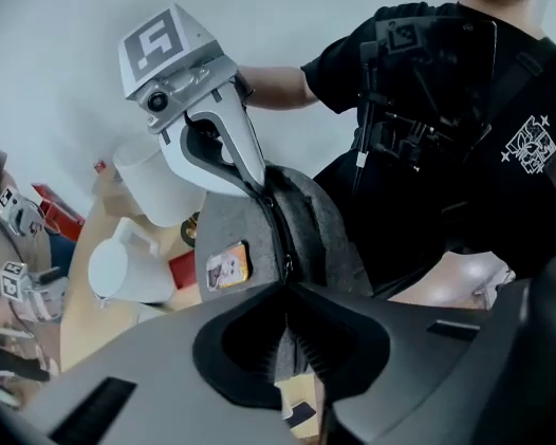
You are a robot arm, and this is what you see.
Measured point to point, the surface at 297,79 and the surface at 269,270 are 13.0 in apart.
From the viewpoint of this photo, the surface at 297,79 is 9.2 in away.
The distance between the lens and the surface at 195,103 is 4.4 in.
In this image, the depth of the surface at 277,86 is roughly 9.1 in.
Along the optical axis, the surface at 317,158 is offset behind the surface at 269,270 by 17.2 in.
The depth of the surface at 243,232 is 6.3 in.
